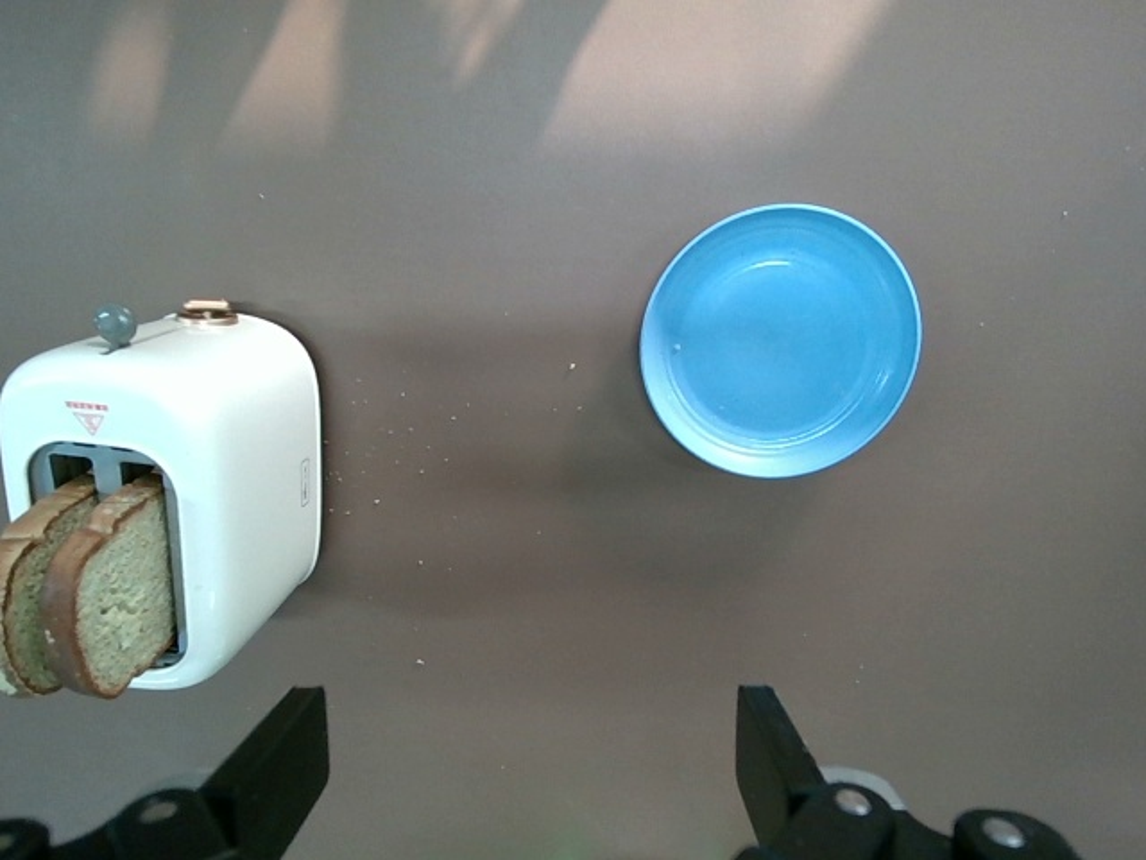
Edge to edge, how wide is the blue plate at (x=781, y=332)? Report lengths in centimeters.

19.8

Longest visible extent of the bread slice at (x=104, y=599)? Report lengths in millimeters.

108

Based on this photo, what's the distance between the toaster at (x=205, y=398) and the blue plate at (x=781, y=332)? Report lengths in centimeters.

38.7

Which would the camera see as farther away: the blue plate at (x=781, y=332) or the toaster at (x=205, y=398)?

blue plate

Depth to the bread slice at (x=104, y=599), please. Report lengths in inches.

14.6

